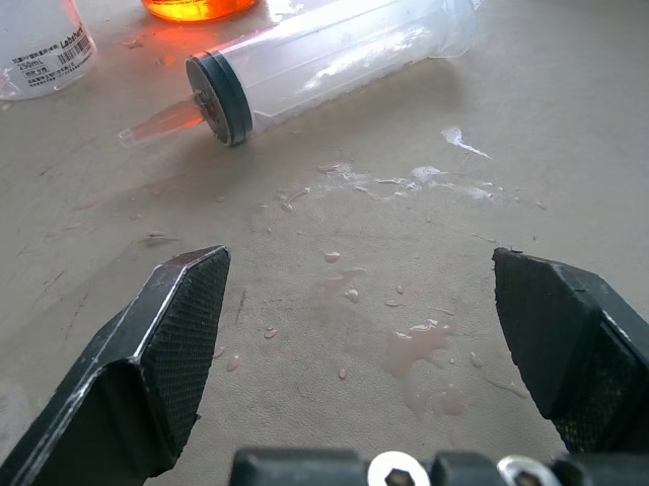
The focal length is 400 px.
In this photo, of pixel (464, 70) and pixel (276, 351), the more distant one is pixel (464, 70).
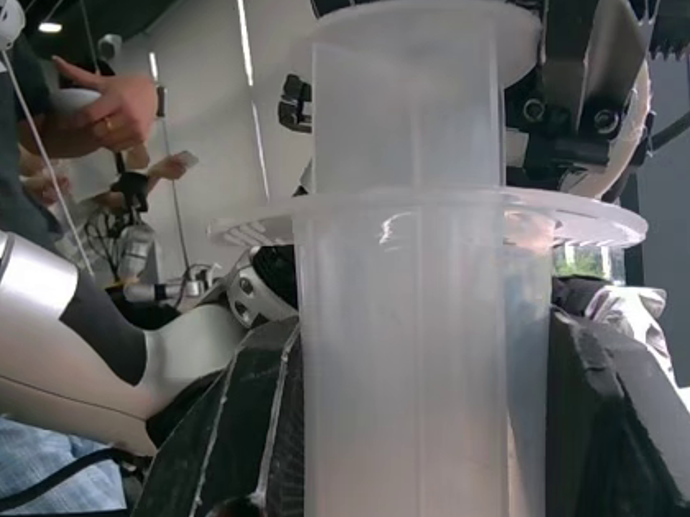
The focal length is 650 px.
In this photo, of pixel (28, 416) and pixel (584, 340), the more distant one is pixel (28, 416).
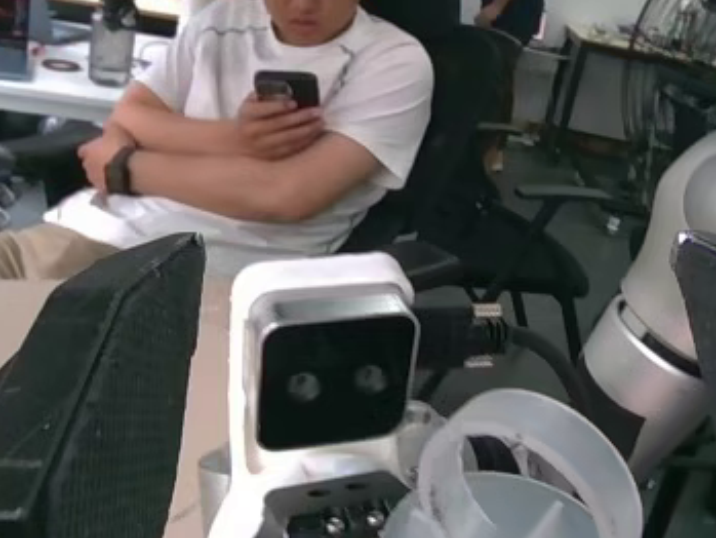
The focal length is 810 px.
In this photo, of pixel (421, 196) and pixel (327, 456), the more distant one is pixel (421, 196).
